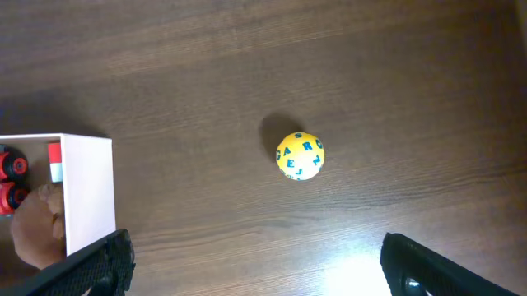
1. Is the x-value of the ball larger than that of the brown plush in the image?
yes
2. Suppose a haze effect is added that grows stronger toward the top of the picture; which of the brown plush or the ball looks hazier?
the ball
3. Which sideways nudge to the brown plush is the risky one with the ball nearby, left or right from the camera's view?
right
